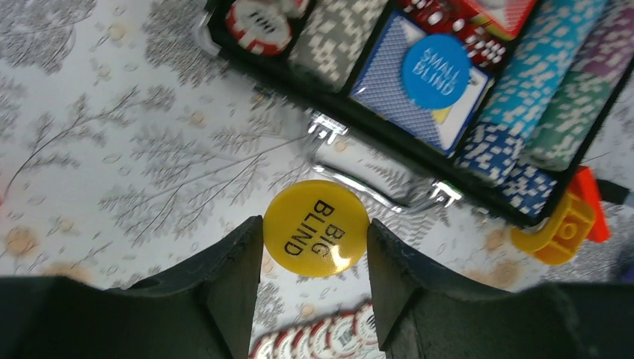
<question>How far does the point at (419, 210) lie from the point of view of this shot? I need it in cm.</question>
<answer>26.7cm</answer>
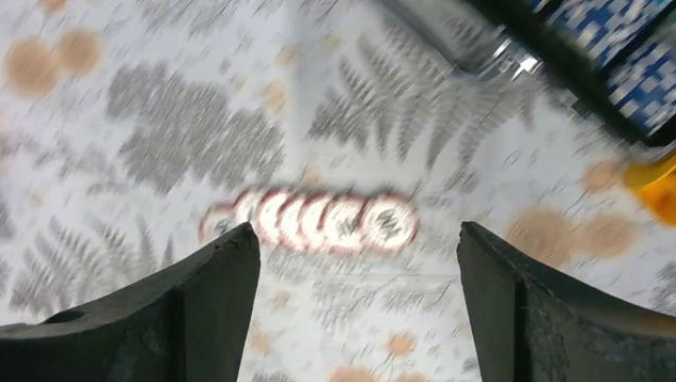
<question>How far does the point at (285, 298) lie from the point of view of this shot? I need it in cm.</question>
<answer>33.5cm</answer>
